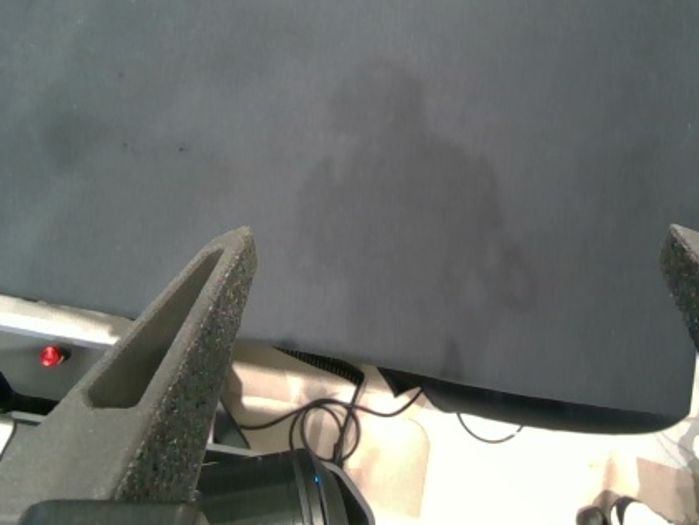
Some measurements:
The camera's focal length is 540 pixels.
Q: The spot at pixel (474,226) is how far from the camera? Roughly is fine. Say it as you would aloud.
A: thirty-five centimetres
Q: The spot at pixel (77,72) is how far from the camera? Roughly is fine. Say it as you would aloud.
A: thirty-four centimetres
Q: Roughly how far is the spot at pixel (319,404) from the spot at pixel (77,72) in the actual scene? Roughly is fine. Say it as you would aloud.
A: eighty-five centimetres
